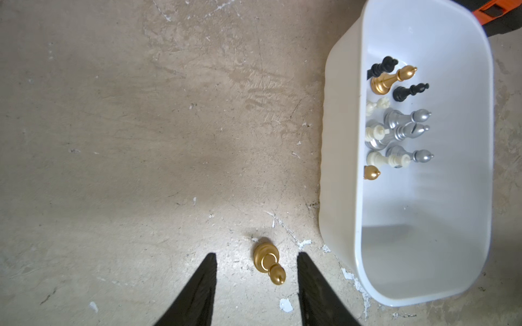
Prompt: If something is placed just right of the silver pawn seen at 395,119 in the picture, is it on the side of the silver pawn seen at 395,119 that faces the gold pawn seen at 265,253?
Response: No.

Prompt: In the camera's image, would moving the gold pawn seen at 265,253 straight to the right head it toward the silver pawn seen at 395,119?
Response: Yes.

